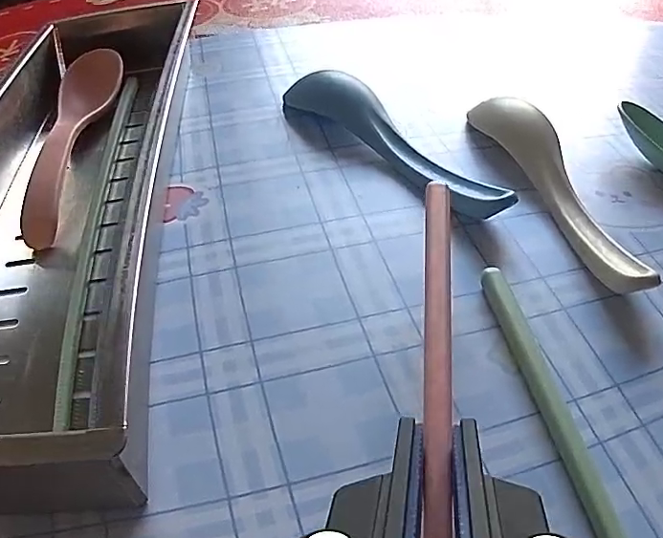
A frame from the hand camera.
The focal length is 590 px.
**the depth at the point at [444, 467]? (Unit: meters)**
0.111 metres

**Camera-to-point at [319, 308] range? (Unit: meters)**
0.190 metres

**Camera distance of the point at [559, 109]? (Unit: meters)**
0.294 metres

**Which sits closer to the camera, the point at [369, 441] or the point at [512, 35], in this frame?**
the point at [369, 441]

**How far apart, point to point, are the point at [319, 308] and the point at [184, 5]? (Unit: meters)**
0.216 metres

**Out of the point at [300, 245] and the point at [184, 5], which one is the farther away?**
the point at [184, 5]

**So how far is the point at [559, 109] from the point at [369, 441]? (Unit: meters)**
0.223 metres

